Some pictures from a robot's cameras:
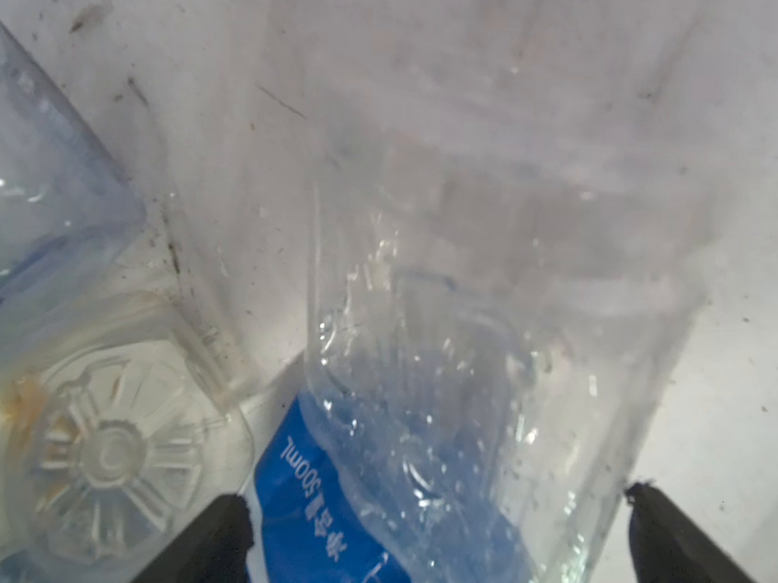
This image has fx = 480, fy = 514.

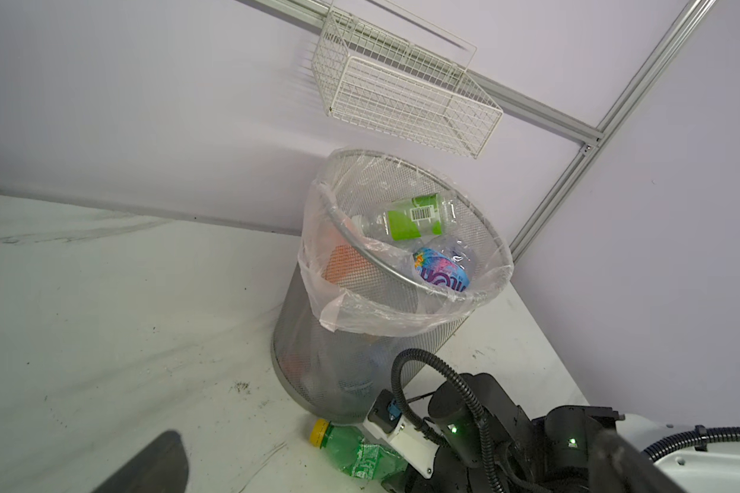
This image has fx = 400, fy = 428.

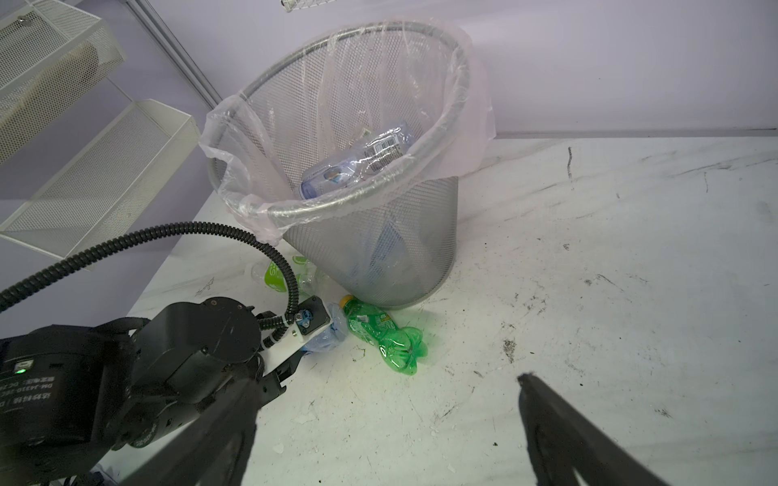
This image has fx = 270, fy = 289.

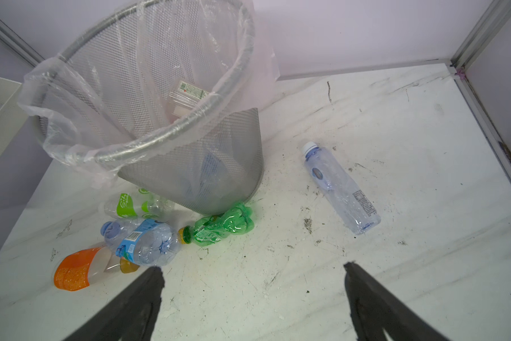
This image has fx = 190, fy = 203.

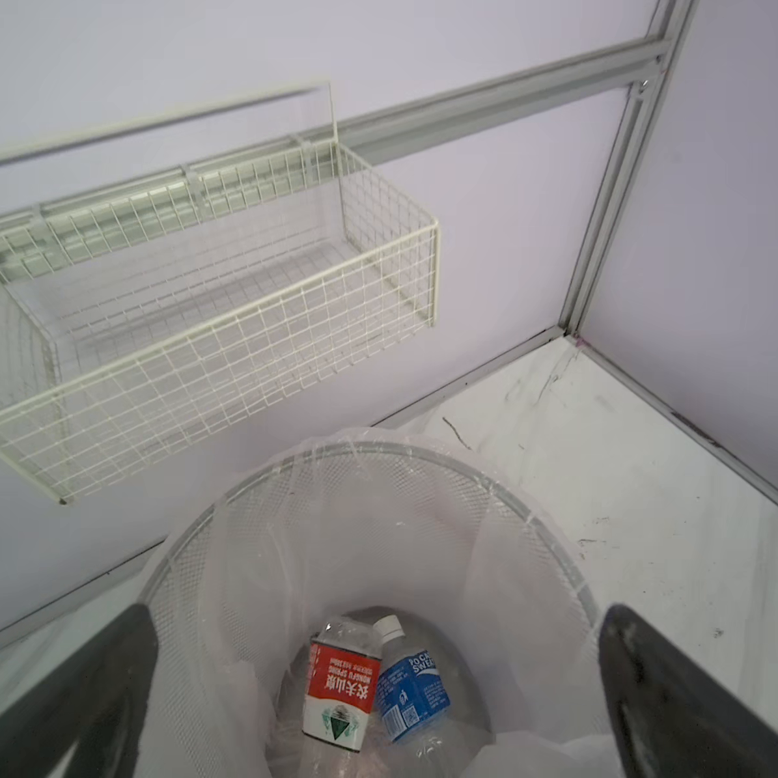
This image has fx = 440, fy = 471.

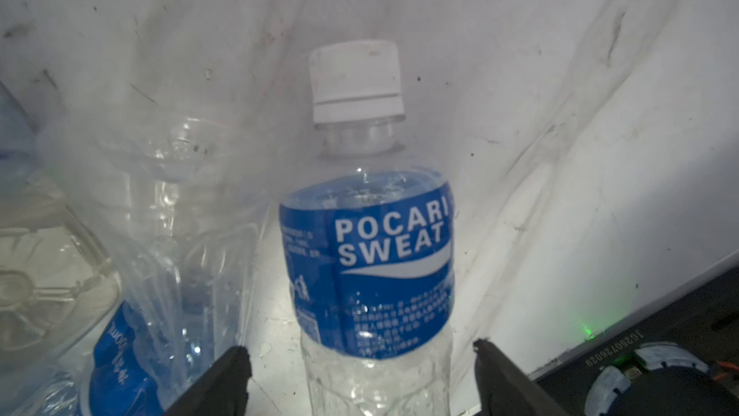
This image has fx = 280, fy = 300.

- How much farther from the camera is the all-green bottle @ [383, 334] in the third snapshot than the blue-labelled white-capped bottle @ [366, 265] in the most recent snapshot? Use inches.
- 11.3 in
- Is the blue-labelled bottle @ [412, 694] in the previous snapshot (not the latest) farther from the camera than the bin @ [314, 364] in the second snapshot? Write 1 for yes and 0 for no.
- 0
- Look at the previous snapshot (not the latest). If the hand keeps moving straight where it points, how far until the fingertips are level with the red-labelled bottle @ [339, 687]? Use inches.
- approx. 6.8 in
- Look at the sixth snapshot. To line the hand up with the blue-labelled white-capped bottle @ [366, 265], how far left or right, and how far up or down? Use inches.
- 0.1 in to the right; 1.3 in up
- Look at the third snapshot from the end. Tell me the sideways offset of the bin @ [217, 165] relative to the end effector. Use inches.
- 1.6 in to the left
